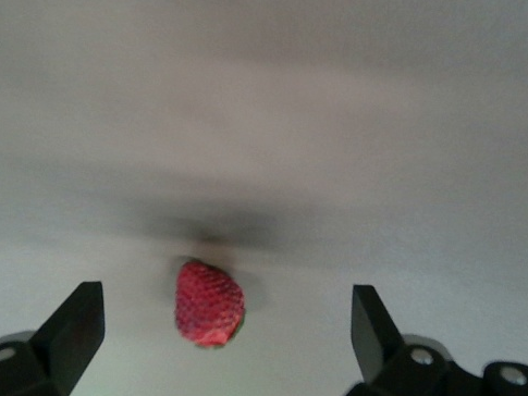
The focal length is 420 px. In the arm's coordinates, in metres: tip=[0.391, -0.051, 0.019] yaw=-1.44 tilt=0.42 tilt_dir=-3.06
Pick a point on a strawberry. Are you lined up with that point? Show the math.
Strawberry: pixel (209, 299)
Where the gripper would land: (236, 238)
Error right in the picture ≈ -0.010 m
Error up in the picture ≈ -0.018 m
Picture right, in the arm's axes = (cos(yaw), sin(yaw)) = (cos(-1.44), sin(-1.44)) = (0.130, -0.991)
Picture up, in the arm's axes = (-sin(yaw), cos(yaw)) = (0.991, 0.130)
Move = error right * picture right + error up * picture up = -0.010 * (0.130, -0.991) + (-0.018) * (0.991, 0.130) = (-0.019, 0.008) m
Goal = tip + move = (0.391, -0.051) + (-0.019, 0.008) = (0.372, -0.043) m
Length of the move = sqrt((-0.019)^2 + 0.008^2) = 0.021 m
Lined up (within 0.02 m)? 0.021 >= 0.02, so no
